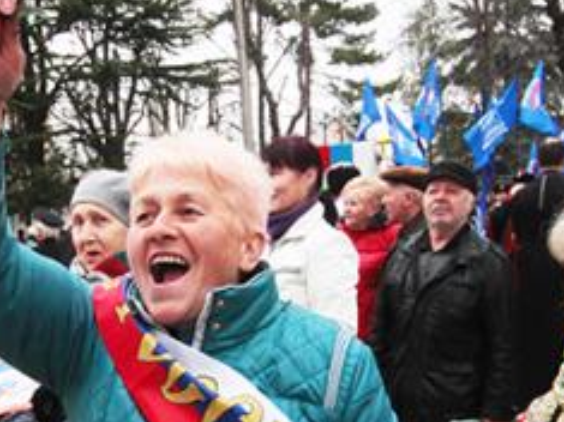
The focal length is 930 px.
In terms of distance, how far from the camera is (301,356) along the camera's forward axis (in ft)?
5.84

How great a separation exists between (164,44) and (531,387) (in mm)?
19543

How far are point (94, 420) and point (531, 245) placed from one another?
4.95m

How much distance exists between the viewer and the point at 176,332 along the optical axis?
5.97ft

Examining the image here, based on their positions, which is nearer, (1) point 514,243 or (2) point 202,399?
(2) point 202,399

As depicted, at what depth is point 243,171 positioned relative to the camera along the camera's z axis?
1918mm

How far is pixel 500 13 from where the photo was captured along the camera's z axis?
104 ft

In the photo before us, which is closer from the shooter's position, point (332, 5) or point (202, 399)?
point (202, 399)

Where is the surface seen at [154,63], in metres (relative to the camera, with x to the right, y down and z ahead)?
(-3.16, -3.67, 24.30)

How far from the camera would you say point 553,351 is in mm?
6092

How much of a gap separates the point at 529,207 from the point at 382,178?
4.18ft

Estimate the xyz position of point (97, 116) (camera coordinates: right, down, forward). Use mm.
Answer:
(-4728, -2384, 24834)

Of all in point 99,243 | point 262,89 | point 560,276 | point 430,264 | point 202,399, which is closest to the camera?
point 202,399

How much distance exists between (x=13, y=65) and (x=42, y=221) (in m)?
10.7

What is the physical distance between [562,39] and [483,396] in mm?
13535

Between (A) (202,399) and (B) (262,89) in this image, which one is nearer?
(A) (202,399)

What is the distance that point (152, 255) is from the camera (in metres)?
1.81

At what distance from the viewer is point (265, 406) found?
169cm

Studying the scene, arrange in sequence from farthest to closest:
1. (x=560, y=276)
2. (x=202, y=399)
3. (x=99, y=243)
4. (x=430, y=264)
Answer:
(x=560, y=276)
(x=430, y=264)
(x=99, y=243)
(x=202, y=399)

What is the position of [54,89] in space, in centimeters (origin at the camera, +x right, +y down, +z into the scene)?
(-559, -293, 2391)

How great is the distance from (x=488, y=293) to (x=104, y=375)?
2885 millimetres

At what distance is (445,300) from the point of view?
4.39m

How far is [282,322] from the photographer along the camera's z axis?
1.85 meters
